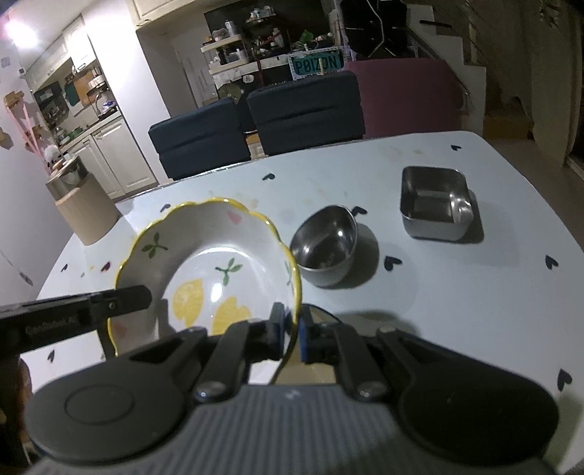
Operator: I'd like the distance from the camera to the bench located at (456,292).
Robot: 27.6 centimetres
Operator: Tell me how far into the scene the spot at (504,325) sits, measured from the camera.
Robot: 22.7 centimetres
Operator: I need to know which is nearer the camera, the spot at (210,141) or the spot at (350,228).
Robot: the spot at (350,228)
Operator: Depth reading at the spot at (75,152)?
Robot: 193.3 centimetres
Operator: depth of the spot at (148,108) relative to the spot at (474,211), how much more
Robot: 140.3 centimetres
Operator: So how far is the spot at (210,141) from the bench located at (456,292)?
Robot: 92.5 centimetres
